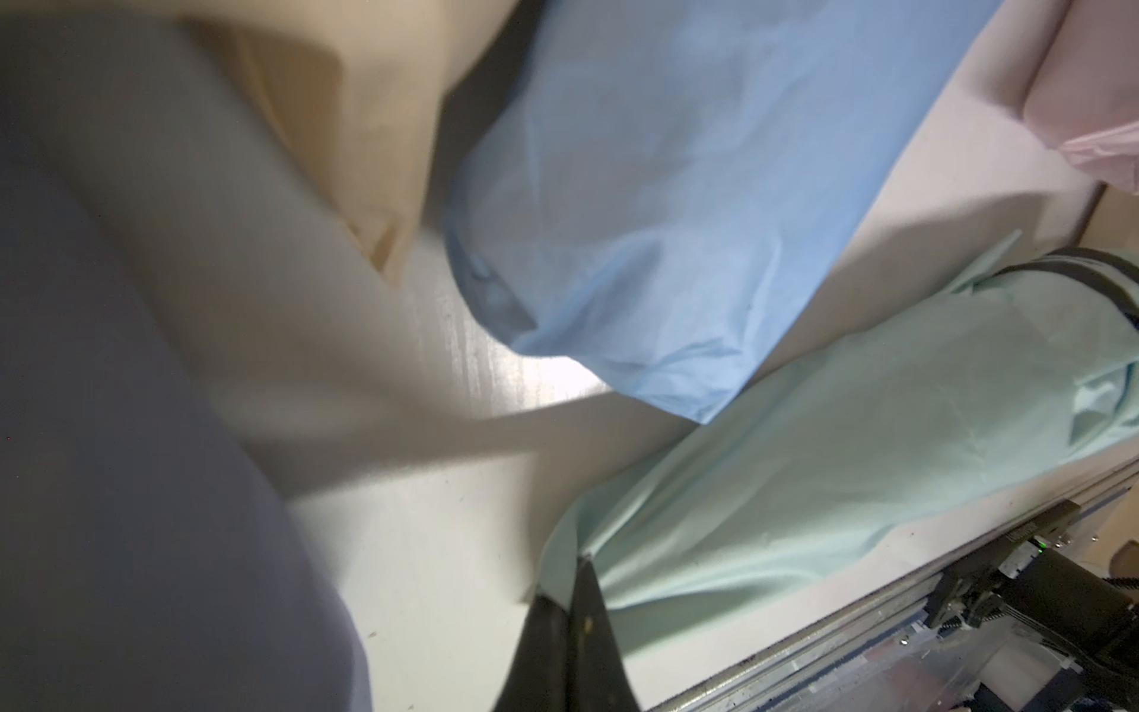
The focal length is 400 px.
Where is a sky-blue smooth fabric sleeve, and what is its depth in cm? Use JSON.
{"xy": [646, 185], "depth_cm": 5.0}
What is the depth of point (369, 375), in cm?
9.1
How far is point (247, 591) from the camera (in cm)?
6.3
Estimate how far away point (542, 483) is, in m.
0.125
